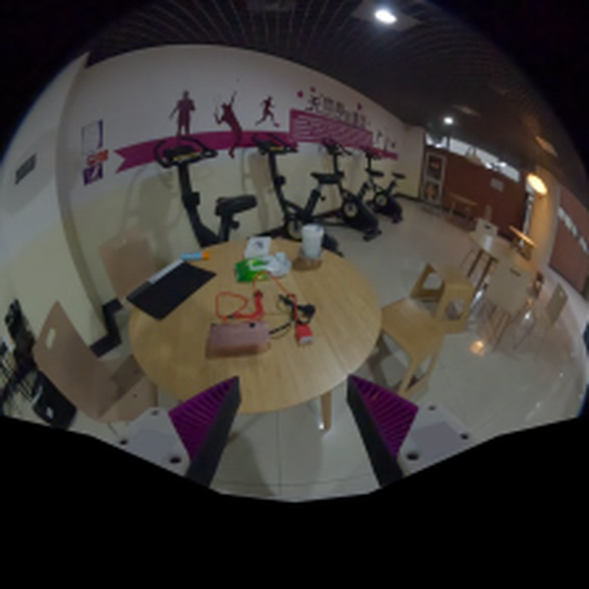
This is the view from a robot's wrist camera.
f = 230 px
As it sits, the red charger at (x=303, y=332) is 19 mm tall.
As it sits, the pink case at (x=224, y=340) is 33 mm tall.
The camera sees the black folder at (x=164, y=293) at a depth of 757 mm.
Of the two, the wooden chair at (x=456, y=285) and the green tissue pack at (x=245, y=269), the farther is the wooden chair.
